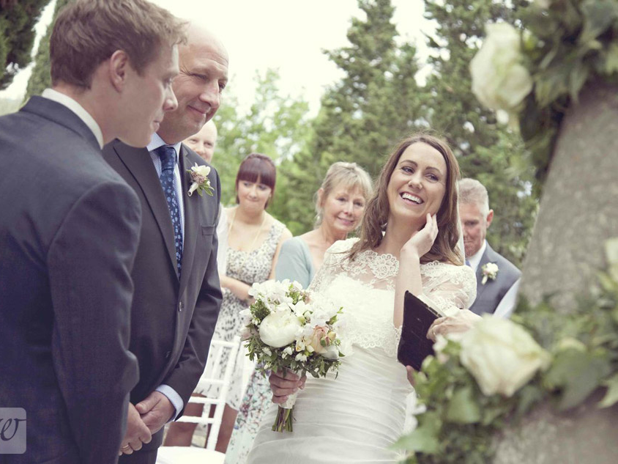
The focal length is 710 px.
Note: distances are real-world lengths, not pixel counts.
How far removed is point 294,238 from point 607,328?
463 cm

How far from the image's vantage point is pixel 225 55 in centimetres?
343

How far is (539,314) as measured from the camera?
141 centimetres

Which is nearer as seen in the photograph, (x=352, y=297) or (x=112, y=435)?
(x=112, y=435)

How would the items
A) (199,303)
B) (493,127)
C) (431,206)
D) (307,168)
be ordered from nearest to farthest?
(199,303), (431,206), (493,127), (307,168)

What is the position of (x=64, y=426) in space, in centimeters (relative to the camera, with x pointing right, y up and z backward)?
(-78, -62, -228)

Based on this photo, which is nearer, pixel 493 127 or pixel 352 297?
pixel 352 297

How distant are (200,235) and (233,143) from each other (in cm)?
3185

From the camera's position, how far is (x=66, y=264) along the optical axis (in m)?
2.12

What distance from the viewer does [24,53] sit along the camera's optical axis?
939 cm

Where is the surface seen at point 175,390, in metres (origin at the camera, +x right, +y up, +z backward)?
(-0.57, -0.68, -3.07)

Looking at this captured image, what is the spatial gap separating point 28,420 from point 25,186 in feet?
2.35

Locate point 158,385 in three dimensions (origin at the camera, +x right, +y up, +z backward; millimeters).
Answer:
(-639, -650, -3037)

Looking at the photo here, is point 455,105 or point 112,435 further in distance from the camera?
point 455,105

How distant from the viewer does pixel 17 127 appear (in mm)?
2270

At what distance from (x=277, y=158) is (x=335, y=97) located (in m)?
5.10

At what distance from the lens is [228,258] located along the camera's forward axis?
22.7ft

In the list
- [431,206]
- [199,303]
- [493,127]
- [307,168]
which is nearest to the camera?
[199,303]

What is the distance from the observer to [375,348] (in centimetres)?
377

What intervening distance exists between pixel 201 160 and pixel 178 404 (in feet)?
3.96

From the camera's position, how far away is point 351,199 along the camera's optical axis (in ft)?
20.4

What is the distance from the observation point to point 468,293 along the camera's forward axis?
3805mm

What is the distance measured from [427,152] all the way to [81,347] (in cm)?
249
